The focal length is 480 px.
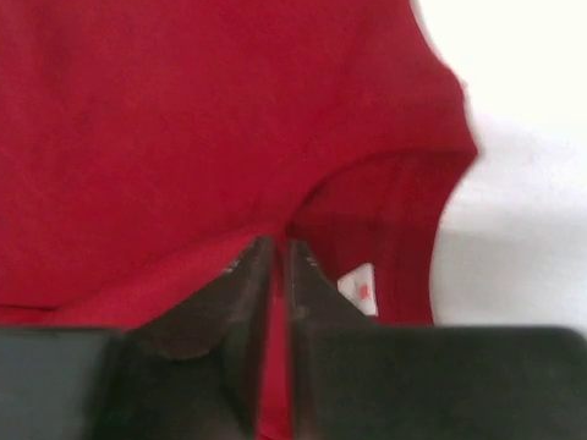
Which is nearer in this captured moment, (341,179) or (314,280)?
(314,280)

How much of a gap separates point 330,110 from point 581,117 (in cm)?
9.4

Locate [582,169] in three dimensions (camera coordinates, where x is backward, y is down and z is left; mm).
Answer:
(-180, -19, -110)

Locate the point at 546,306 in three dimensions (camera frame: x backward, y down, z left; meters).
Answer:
(-0.200, 0.036, -0.106)

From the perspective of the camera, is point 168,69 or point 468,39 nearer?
point 468,39

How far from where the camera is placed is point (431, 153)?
18.6 centimetres

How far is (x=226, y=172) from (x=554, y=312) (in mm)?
151

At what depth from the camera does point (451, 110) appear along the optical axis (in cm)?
18.3

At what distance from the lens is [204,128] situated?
21.0 cm

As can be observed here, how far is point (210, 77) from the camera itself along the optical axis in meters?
0.205

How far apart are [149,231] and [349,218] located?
9.6 cm

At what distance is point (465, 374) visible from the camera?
33 mm

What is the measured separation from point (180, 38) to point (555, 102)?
0.155 meters

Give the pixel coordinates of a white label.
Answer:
[356, 286]

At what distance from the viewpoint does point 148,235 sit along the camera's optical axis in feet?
0.750

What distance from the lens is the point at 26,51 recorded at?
9.03 inches

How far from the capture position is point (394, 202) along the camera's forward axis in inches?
7.56

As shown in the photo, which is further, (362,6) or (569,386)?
(362,6)
